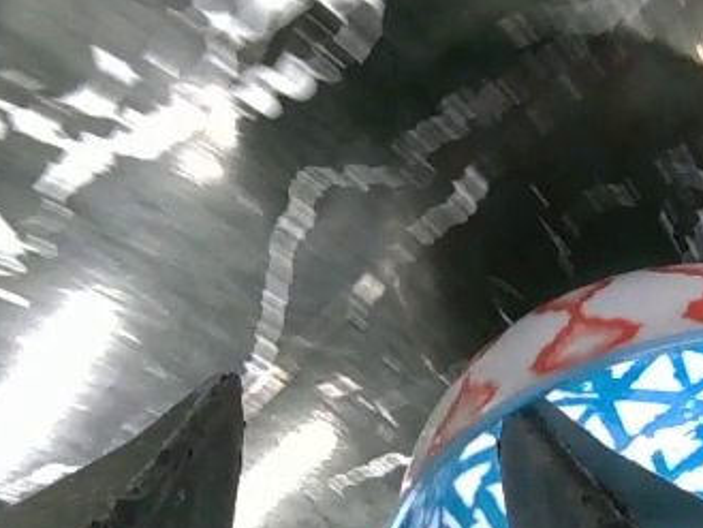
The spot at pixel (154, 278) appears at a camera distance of 18.3 cm.
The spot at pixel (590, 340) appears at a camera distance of 12.3 cm.
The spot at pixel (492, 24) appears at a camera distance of 15.0 cm.
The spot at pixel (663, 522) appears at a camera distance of 8.2 cm.
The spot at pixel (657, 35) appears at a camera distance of 15.0 cm.
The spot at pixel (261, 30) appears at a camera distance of 15.2 cm.
